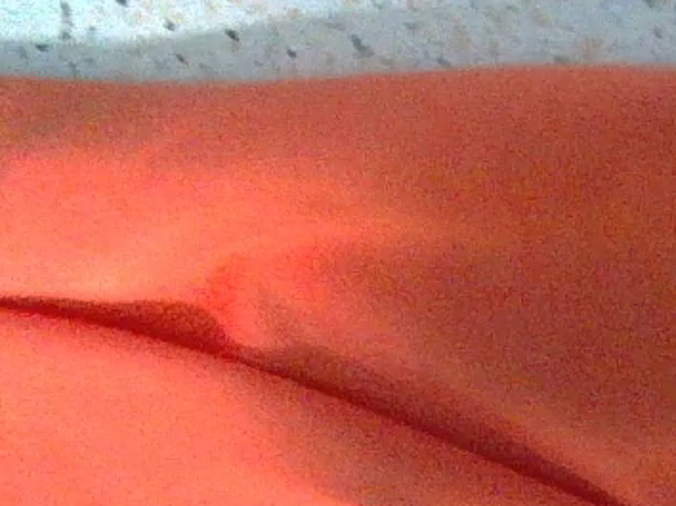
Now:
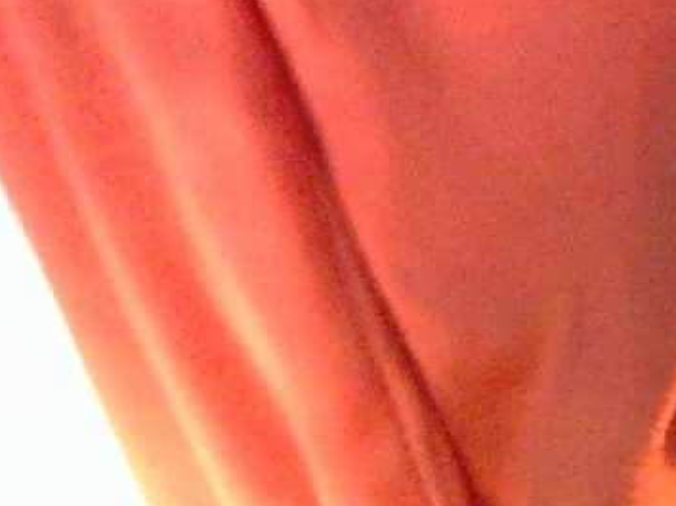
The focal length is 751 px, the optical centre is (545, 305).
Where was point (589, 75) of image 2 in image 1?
out of view
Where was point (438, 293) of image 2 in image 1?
out of view
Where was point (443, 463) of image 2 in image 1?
out of view
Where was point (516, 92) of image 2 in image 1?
out of view
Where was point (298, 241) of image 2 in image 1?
out of view
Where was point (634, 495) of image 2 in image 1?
out of view
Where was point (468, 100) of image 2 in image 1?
out of view
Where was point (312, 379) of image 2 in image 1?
out of view
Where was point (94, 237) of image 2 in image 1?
out of view
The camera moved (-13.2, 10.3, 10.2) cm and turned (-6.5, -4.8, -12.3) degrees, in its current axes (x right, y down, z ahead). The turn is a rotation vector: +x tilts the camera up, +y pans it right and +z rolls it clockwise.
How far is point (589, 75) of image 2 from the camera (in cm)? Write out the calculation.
Match in image 1: out of view, so can't triangulate
Depth: about 8.6 cm
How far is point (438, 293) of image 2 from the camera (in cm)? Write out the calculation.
Match in image 1: out of view, so can't triangulate
Depth: about 9.7 cm
